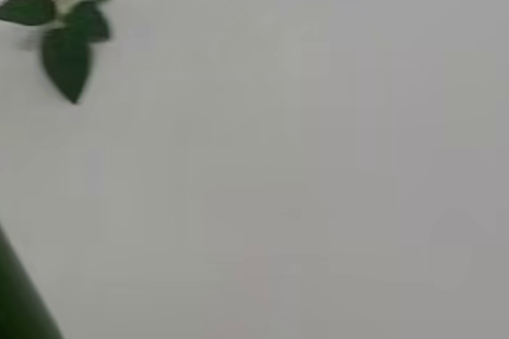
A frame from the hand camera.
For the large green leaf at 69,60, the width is 1.5 in.
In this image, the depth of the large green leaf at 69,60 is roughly 19.4 in.
